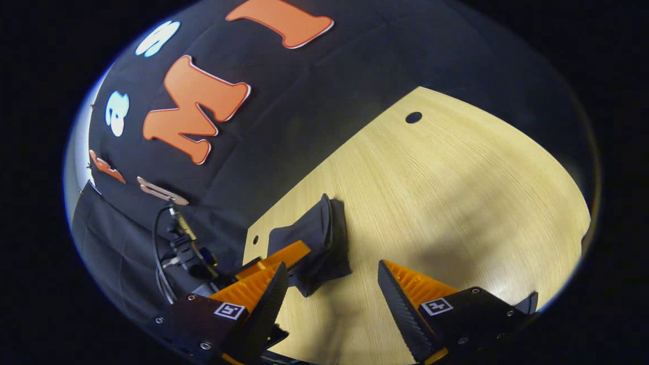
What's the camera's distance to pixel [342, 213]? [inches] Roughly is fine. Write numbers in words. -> Seventeen inches.
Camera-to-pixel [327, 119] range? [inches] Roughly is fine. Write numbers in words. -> Twenty-one inches.
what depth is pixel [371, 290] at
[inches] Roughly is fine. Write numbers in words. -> Ten inches.
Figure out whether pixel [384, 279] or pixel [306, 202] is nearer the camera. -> Pixel [384, 279].
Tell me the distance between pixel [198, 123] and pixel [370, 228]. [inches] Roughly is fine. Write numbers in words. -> Twenty-two inches.
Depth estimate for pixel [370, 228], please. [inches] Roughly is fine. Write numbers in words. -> Fourteen inches.
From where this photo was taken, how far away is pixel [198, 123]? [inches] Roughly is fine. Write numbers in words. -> Sixteen inches.
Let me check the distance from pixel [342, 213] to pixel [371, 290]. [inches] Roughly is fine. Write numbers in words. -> Nine inches.
